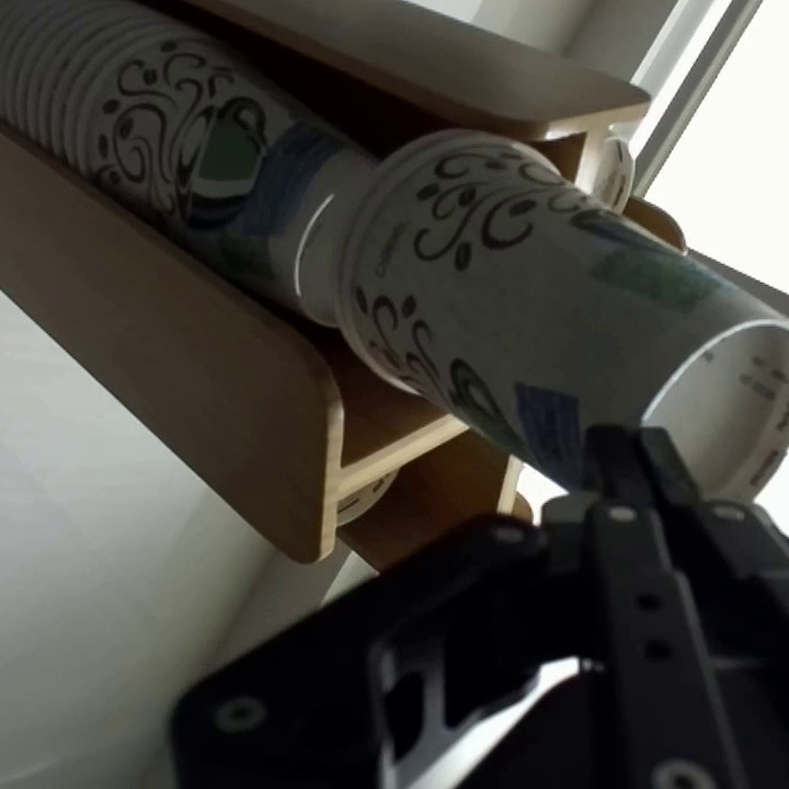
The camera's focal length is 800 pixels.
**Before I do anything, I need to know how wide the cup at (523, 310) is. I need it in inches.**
Around 2.5 in.

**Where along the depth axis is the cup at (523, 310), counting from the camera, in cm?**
Around 18.3 cm.

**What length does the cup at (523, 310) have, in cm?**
Around 12.6 cm.

